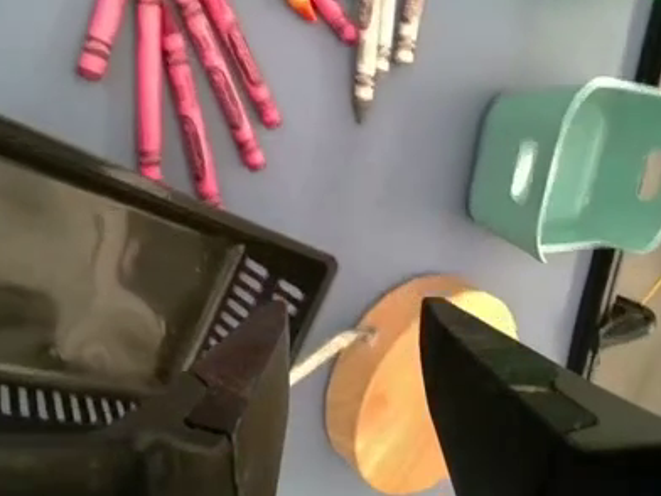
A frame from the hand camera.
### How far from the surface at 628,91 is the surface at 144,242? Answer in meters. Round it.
Straight line: 0.29 m.

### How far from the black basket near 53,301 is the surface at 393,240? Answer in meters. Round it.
Straight line: 0.18 m.

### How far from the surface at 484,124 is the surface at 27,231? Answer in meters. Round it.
Straight line: 0.25 m.

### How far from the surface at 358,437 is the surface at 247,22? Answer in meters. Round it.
Straight line: 0.22 m.

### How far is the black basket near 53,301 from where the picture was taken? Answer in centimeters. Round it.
22 cm, roughly.

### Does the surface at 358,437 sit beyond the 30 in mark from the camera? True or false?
False.

